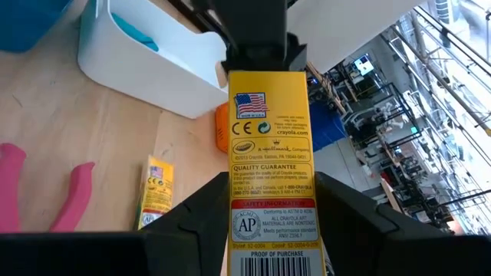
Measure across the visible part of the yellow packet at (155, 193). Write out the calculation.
Physical size ~ 3.1 cm
Opposite edges: (141, 192), (171, 196)
Apparent size = sqrt((171 - 141)**2 + (196 - 192)**2) = 30 px
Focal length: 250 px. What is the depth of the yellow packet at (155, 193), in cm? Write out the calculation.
Depth = focal length * physical size / apparent size = 250 * 3.1 / 30 = 25.8 cm
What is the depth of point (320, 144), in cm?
347.2
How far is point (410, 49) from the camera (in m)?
4.559
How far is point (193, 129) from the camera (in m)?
0.380
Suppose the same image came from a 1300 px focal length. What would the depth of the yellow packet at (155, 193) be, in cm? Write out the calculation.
Depth = focal length * physical size / apparent size = 1300 * 3.1 / 30 = 134.3 cm
